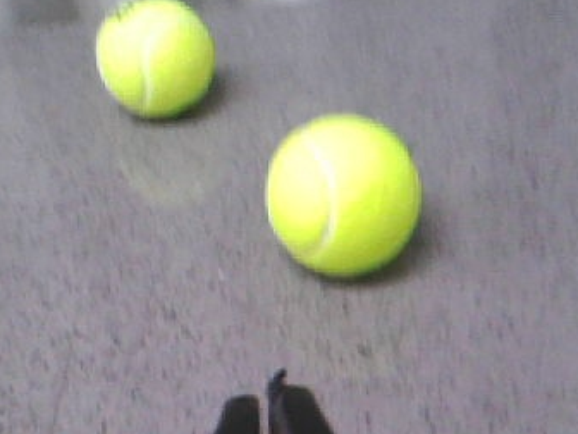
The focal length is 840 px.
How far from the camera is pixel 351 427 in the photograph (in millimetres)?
311

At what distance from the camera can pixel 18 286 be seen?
393mm

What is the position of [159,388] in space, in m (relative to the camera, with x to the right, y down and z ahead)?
(-0.052, 0.068, 0.334)

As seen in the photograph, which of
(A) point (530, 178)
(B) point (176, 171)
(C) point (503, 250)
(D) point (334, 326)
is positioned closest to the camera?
(D) point (334, 326)

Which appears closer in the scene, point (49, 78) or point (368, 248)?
point (368, 248)

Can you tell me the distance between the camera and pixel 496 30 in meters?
0.589

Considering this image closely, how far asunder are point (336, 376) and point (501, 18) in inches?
14.35

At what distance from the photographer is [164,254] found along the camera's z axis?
1.335ft

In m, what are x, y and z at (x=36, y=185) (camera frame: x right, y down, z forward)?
(-0.141, -0.018, 0.468)

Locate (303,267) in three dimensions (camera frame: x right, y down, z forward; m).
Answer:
(0.007, 0.024, 0.390)

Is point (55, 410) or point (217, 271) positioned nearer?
point (55, 410)

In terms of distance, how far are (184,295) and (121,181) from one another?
109 millimetres

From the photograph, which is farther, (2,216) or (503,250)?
(2,216)

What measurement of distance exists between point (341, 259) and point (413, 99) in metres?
0.189

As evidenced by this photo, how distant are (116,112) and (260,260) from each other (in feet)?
0.610

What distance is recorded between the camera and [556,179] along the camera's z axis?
43.4cm

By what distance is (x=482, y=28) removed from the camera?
23.37 inches

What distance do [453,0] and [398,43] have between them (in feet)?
0.278

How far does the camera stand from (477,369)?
0.330 meters

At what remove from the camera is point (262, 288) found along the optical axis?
38.0cm

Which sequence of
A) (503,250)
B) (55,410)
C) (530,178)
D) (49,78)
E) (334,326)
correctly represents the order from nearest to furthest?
(55,410)
(334,326)
(503,250)
(530,178)
(49,78)

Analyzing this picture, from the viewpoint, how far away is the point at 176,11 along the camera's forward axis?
497 mm

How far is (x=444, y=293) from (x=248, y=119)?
0.193m
